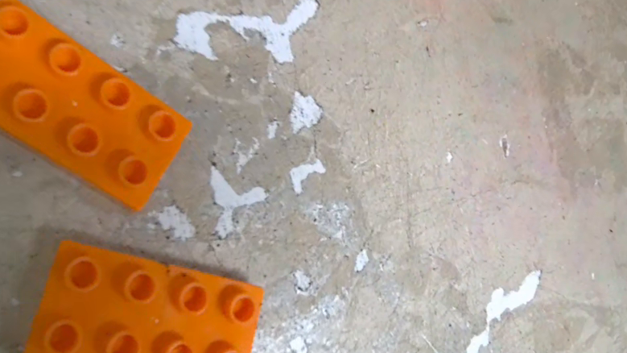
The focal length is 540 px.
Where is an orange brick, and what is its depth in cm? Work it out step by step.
Position in the image: (19, 71)
Edge pixels: (32, 147), (94, 54)
Size in the image = sqrt((94 - 32)^2 + (147 - 54)^2) = 112 px
Real size: about 3.1 cm
Depth = focal length * real size / size in the image = 540 * 3.1 / 112 = 14.9 cm
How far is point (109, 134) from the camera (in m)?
0.162
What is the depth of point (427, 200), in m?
0.236
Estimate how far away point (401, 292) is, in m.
0.220
